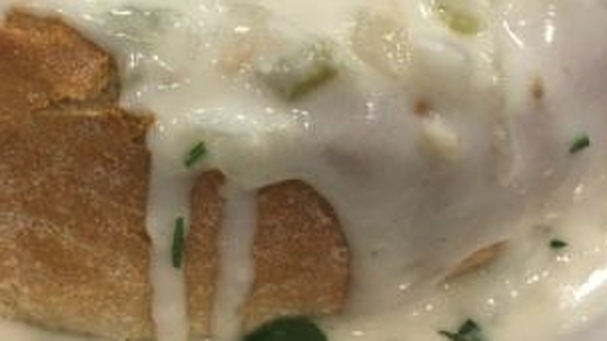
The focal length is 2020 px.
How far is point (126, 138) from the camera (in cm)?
33.2
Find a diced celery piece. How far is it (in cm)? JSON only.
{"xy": [300, 70], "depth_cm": 33.0}
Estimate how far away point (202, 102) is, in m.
0.330
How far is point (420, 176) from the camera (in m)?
0.337
